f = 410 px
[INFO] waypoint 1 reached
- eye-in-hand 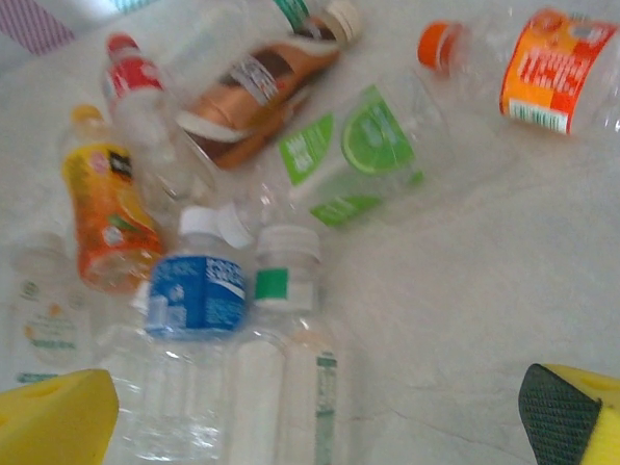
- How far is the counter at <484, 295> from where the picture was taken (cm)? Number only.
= 23.7
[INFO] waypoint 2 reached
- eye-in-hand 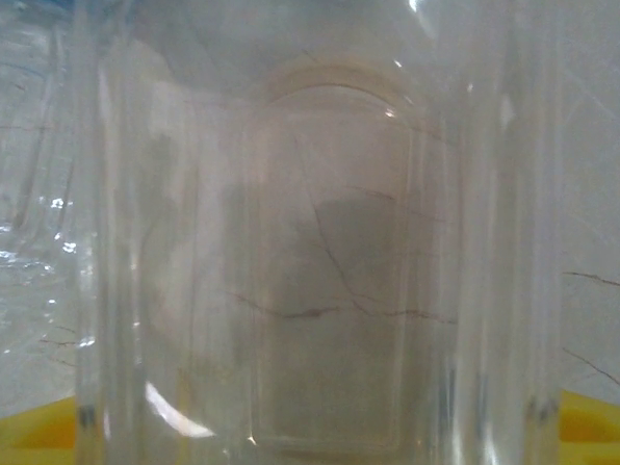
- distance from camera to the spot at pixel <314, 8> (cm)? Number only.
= 9.6
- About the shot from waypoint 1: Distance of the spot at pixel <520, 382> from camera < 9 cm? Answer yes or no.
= no
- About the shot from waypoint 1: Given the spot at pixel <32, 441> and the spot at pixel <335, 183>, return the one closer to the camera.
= spot at pixel <32, 441>
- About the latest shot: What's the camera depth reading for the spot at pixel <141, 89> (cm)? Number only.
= 10.0
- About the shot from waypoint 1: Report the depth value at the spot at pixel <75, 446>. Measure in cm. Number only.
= 8.0
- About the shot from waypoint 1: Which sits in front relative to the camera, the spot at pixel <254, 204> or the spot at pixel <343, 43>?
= spot at pixel <254, 204>
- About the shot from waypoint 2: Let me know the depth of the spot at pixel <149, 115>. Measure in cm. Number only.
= 10.0
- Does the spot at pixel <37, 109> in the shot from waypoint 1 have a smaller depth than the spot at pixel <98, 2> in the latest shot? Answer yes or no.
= no
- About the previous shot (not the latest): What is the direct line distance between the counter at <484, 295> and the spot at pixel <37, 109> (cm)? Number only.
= 58.6
